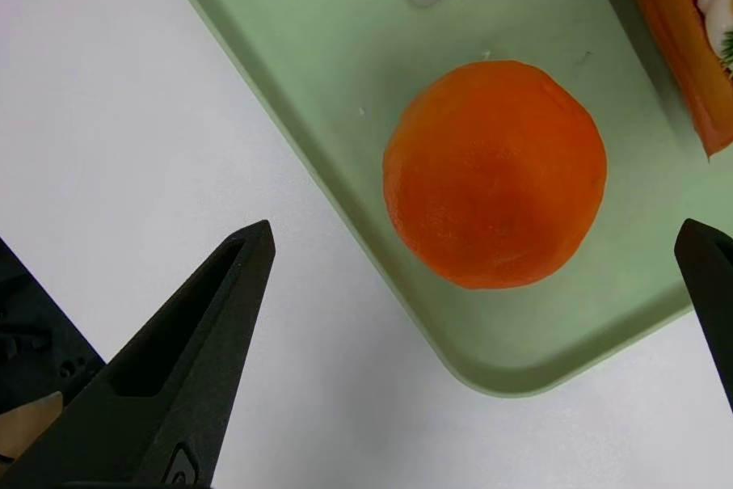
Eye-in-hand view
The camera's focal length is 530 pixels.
the orange seen at column 493, row 153 real width ... 0.068 metres
the green tray seen at column 335, row 47 distance to camera ... 0.206 metres
direct distance the green tray seen at column 335, row 47–the orange seen at column 493, row 153 ... 0.100 metres
